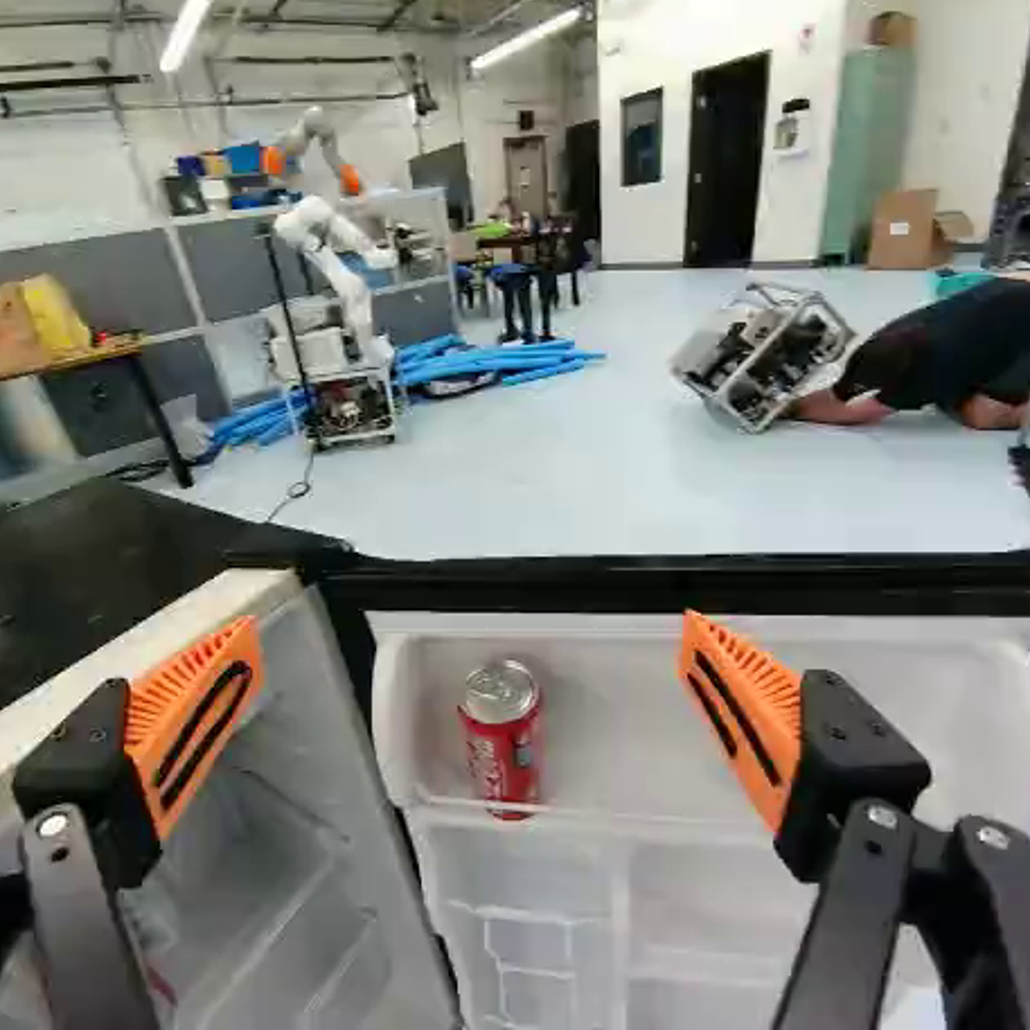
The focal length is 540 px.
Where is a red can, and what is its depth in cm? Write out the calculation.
Pixel: (499, 744)
Edges: (493, 802), (501, 660)
Apparent size = sqrt((501 - 493)^2 + (802 - 660)^2) = 142 px
Real size ≈ 9.8 cm
Depth = focal length * real size / apparent size = 540 * 9.8 / 142 = 37.3 cm
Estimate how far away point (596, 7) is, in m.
6.601
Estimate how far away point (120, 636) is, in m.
0.328
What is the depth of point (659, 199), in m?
6.947
